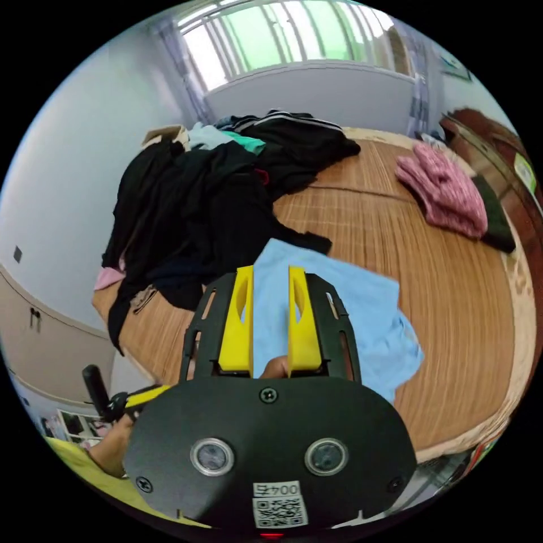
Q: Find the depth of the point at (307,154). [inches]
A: 20.9in
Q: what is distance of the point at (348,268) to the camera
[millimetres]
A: 352mm
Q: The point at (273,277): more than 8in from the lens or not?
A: Yes
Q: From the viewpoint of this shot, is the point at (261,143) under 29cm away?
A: No
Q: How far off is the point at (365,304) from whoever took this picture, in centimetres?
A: 32.0cm
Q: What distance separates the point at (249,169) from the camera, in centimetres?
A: 40.8cm
